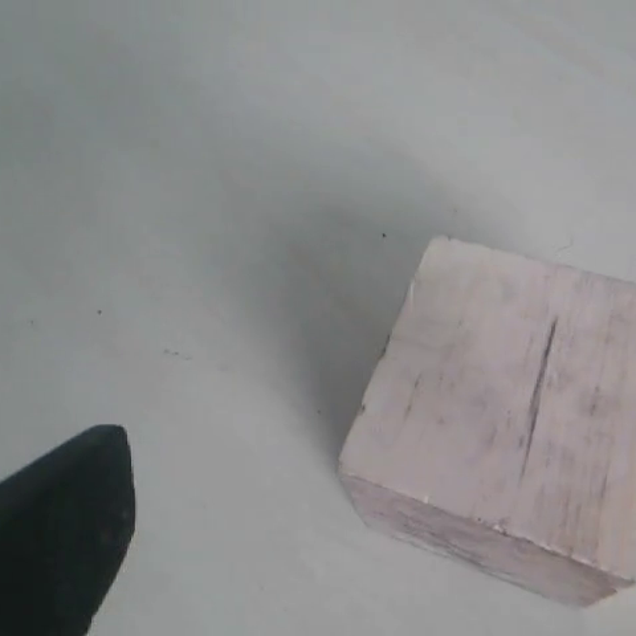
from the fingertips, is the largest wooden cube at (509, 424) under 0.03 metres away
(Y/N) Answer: N
